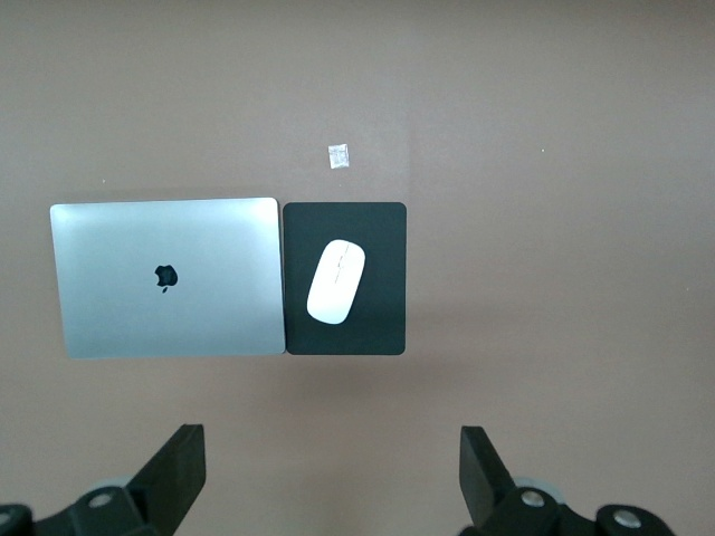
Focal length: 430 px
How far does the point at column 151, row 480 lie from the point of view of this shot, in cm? 11.6 cm.
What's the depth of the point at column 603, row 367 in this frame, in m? 0.595 m.
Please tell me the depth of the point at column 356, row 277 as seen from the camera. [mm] 564 mm.
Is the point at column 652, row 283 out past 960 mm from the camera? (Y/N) N.
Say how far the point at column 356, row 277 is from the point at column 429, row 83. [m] 0.265 m.
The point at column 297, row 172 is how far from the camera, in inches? 22.3 in.
